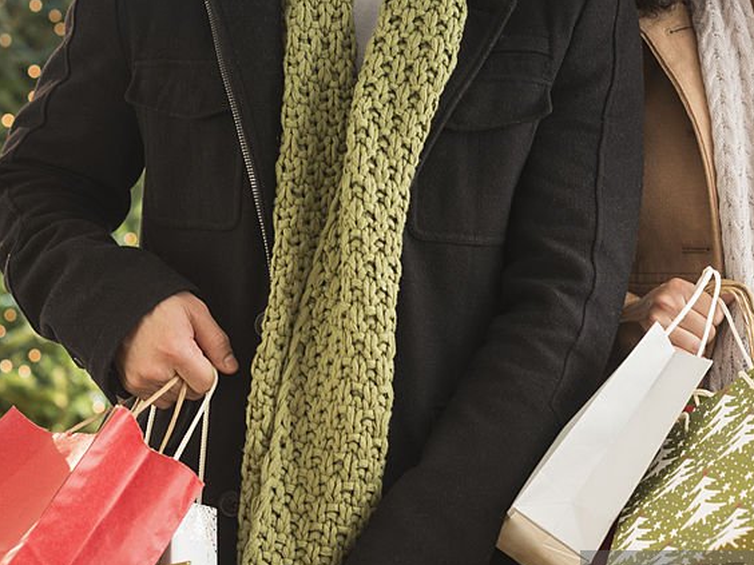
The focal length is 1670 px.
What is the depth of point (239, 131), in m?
1.441
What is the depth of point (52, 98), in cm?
155.4
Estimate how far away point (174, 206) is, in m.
1.506
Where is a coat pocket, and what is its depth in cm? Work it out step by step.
Pixel: (483, 152)
Edges: (440, 239), (530, 51)
Span in the image = √((530 − 440)² + (239 − 51)²) = 208 px
Real span ≈ 18.5 cm
Distance from the camera = focal length × real span / span in the image = 1670 × 18.5 / 208 = 148.5 cm
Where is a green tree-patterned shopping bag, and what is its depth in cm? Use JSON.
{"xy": [746, 510], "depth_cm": 124.6}
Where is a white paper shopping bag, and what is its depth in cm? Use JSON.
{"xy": [603, 454], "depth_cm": 135.5}
